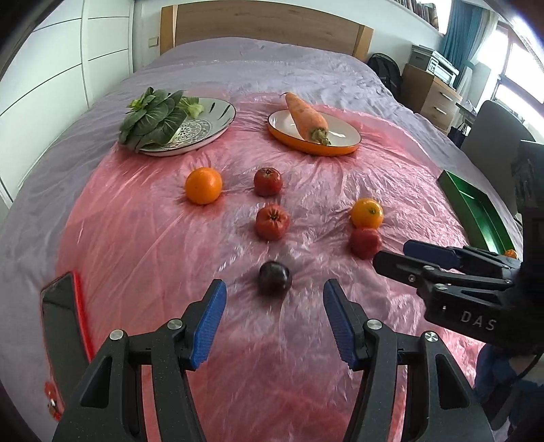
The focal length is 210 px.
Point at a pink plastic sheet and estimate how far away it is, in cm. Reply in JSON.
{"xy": [136, 238], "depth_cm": 16.5}
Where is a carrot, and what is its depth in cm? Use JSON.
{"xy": [315, 133], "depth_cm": 29.0}
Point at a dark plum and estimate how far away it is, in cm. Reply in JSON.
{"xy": [274, 278], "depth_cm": 15.6}
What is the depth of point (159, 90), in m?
0.237
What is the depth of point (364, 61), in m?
1.126
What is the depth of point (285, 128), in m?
0.321
